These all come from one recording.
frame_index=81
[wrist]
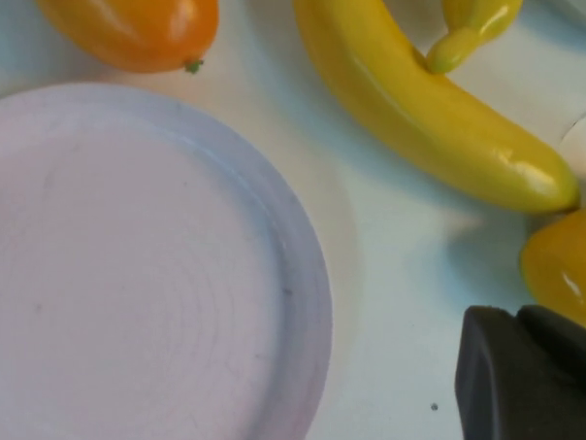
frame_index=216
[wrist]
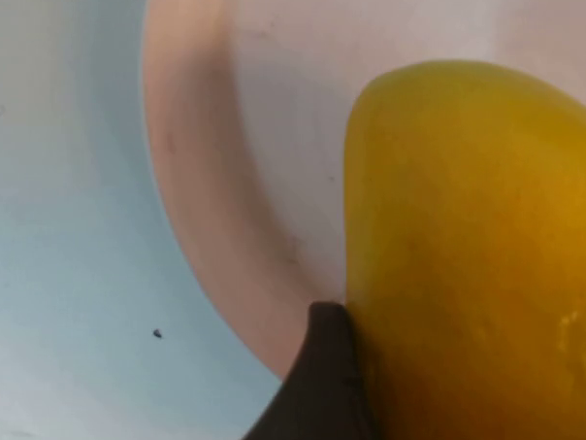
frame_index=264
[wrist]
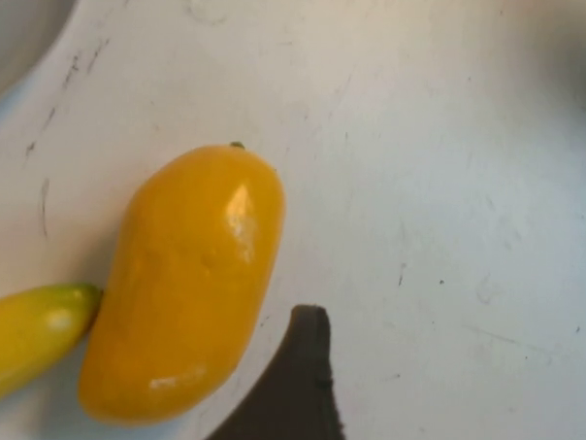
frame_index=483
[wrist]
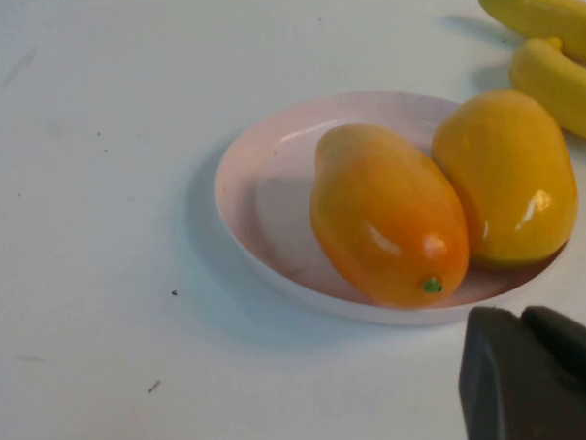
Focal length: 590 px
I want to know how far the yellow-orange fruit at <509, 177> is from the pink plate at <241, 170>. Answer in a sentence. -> In the real scene, the yellow-orange fruit at <509, 177> and the pink plate at <241, 170> are separated by 14.7 centimetres, point to point.
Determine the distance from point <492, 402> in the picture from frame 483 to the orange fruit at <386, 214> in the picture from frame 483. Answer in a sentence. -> Between point <492, 402> in the picture from frame 483 and the orange fruit at <386, 214> in the picture from frame 483, the distance is 15.8 centimetres.
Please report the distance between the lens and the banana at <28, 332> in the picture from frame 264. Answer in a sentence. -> The distance from the camera to the banana at <28, 332> in the picture from frame 264 is 21.3 centimetres.
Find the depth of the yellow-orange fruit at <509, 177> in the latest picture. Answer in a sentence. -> By my estimate, the yellow-orange fruit at <509, 177> in the latest picture is 26.1 centimetres from the camera.
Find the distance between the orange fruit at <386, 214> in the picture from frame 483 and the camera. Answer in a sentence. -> The distance between the camera and the orange fruit at <386, 214> in the picture from frame 483 comes out to 23.3 centimetres.
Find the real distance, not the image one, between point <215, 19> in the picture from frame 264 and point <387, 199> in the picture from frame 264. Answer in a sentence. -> A string stretched from point <215, 19> in the picture from frame 264 to point <387, 199> in the picture from frame 264 would measure 12.9 centimetres.
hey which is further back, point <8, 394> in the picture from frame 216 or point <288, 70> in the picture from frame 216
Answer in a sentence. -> Comparing point <288, 70> in the picture from frame 216 and point <8, 394> in the picture from frame 216, the more distant object is point <8, 394> in the picture from frame 216.
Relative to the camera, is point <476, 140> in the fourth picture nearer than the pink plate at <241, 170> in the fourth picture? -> yes
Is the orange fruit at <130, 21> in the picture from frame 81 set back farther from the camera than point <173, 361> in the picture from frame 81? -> no
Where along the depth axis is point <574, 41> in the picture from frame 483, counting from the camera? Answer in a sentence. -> Along the camera's viewing axis, point <574, 41> in the picture from frame 483 is 44.1 centimetres out.
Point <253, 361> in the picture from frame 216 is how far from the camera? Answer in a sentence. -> Seen from the camera, point <253, 361> in the picture from frame 216 lies at a depth of 18.4 centimetres.
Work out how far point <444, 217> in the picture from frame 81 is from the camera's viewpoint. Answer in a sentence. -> From where the picture was taken, point <444, 217> in the picture from frame 81 is about 29.3 centimetres away.
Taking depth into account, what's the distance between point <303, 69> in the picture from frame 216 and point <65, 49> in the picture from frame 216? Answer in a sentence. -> Point <65, 49> in the picture from frame 216 lies at a distance from point <303, 69> in the picture from frame 216 of about 6.9 centimetres.
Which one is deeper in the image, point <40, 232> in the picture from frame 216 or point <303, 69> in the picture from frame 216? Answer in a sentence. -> Seen from the camera, of point <303, 69> in the picture from frame 216 and point <40, 232> in the picture from frame 216 the further one is point <40, 232> in the picture from frame 216.
